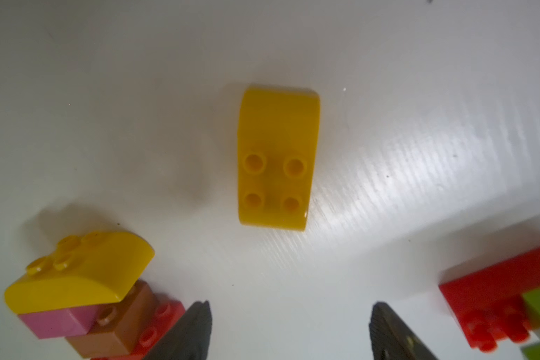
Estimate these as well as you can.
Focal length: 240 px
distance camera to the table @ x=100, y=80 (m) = 0.103
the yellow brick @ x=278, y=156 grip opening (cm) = 3.1
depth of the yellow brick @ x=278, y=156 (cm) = 9.5
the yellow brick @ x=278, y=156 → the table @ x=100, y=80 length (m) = 0.085
